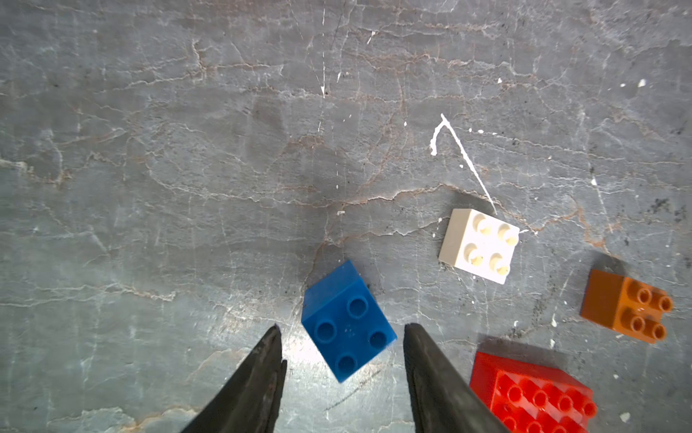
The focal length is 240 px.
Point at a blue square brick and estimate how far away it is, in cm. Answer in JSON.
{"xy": [349, 329], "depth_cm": 10.1}
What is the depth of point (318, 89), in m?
0.14
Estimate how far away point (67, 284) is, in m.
0.12
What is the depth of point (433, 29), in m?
0.15
